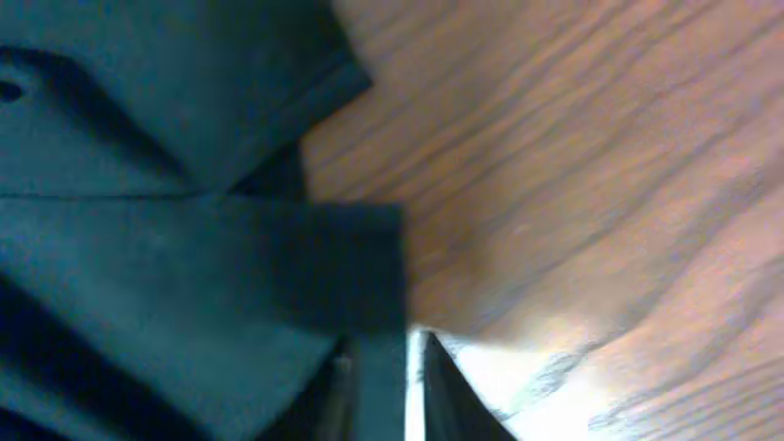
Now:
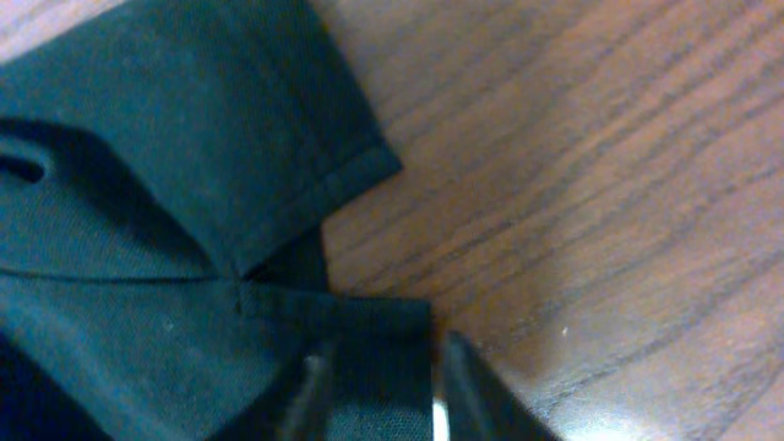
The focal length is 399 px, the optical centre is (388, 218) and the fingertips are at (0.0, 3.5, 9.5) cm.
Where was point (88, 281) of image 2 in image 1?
[79, 198]
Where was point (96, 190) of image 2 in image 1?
[79, 110]
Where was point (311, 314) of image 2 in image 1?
[291, 222]
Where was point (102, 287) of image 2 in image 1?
[92, 203]
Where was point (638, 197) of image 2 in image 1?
[583, 104]
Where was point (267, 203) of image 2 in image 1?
[248, 121]
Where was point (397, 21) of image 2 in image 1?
out of view
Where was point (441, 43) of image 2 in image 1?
out of view
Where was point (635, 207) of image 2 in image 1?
[580, 113]
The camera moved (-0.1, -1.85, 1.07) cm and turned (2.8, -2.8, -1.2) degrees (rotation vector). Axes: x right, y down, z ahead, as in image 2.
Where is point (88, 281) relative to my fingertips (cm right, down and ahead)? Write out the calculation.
Same point in image 1: (79, 198)
Lens distortion: small
Without the rotation = (79, 198) rotated by (-2.8, 2.8, 1.2) degrees = (110, 212)
Parallax in y = 212 - 281 = -69 px
Pixels from centre = 212 - 218 = -6 px
Depth = (focal length · move down - pixels from centre · move ahead) / parallax = (399 · (-1.85) - (-6) · 1.07) / (-69) = (-738.15 - (-6.42)) / (-69) = -731.73 / (-69) = 10.6 cm
Right of the camera = (x - centre x) · depth / focal length = (88 - 388) · 10.6 / 399 = -8.0 cm
Down from the camera = (y - centre y) · depth / focal length = (281 - 218) · 10.6 / 399 = 1.7 cm
From the fingertips = (right, down, depth) - fingertips = (-8.0, 1.7, 10.6) - (0.0, 3.5, 9.5) = (-8.0, -1.8, 1.1) cm
Between the fingers? no
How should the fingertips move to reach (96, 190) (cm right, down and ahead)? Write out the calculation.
Same point in image 1: (79, 110)
Lens distortion: small
Without the rotation = (79, 110) rotated by (-2.8, 2.8, 1.2) degrees = (114, 128)
Parallax in y = 128 - 190 = -62 px
Pixels from centre = 128 - 218 = -90 px
Depth = (focal length · move down - pixels from centre · move ahead) / parallax = (399 · (-1.85) - (-90) · 1.07) / (-62) = (-738.15 - (-96.3)) / (-62) = -641.85 / (-62) = 10.4 cm
Right of the camera = (x - centre x) · depth / focal length = (96 - 388) · 10.4 / 399 = -7.6 cm
Down from the camera = (y - centre y) · depth / focal length = (190 - 218) · 10.4 / 399 = -0.7 cm
From the fingertips = (right, down, depth) - fingertips = (-7.6, -0.7, 10.4) - (0.0, 3.5, 9.5) = (-7.6, -4.2, 0.9) cm
Between the fingers? no
